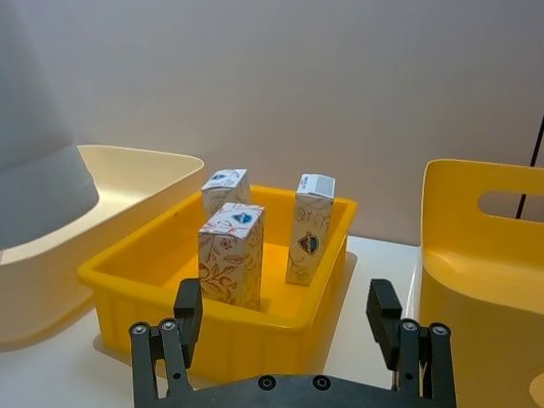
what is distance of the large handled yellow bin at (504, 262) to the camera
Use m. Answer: 0.458 m
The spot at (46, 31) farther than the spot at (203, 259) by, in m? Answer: 0.292 m
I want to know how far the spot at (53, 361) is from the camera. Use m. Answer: 0.303 m
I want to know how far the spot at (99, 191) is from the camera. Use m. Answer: 0.634 m
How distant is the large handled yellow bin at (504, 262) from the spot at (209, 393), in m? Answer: 0.442 m
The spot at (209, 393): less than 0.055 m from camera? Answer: no
